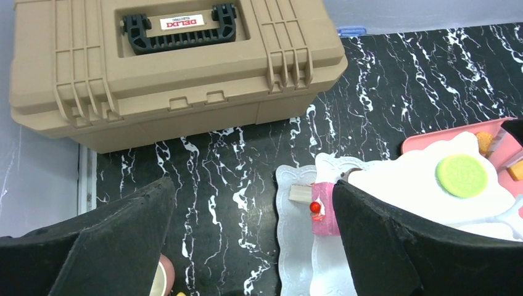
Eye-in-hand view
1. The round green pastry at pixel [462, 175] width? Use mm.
Probably around 48 mm.
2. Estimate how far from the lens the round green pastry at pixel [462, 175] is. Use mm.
It's 257 mm away.
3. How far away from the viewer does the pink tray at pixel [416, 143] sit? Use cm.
Roughly 56 cm.
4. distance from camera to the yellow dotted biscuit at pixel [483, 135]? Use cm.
The yellow dotted biscuit at pixel [483, 135] sits about 57 cm away.
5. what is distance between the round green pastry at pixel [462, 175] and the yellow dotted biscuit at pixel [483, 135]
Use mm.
It comes to 432 mm.
